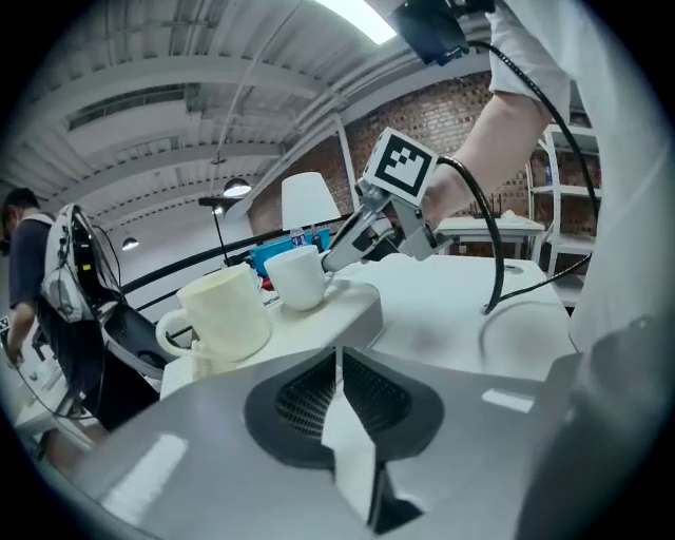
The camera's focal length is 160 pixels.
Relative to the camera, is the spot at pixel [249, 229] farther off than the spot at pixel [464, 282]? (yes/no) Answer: Yes.
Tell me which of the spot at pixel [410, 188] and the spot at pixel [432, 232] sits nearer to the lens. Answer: The spot at pixel [410, 188].
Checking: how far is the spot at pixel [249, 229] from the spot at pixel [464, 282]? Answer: 6267 millimetres.
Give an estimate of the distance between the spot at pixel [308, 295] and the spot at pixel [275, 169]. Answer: 4455 millimetres.
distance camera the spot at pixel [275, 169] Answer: 3497 millimetres.
